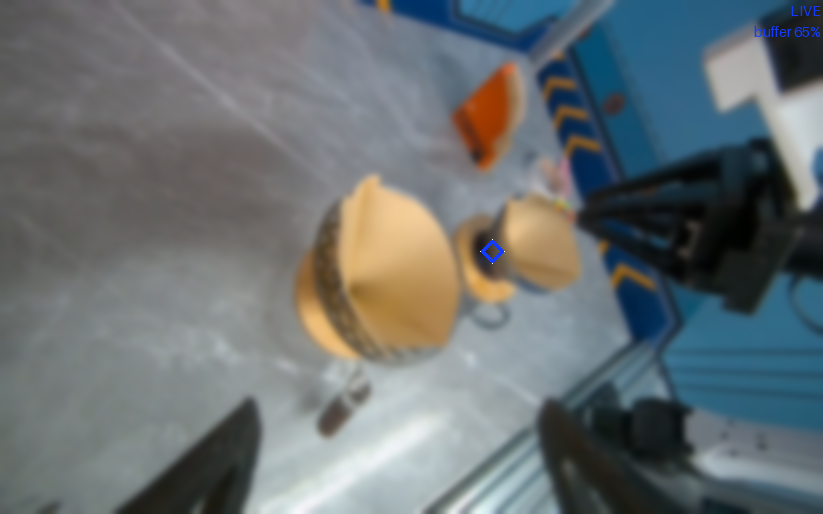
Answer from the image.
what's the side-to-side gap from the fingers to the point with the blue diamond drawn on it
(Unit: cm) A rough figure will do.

10 centimetres to the right.

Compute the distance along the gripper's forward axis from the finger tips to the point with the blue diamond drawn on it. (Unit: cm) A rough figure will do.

20 centimetres.

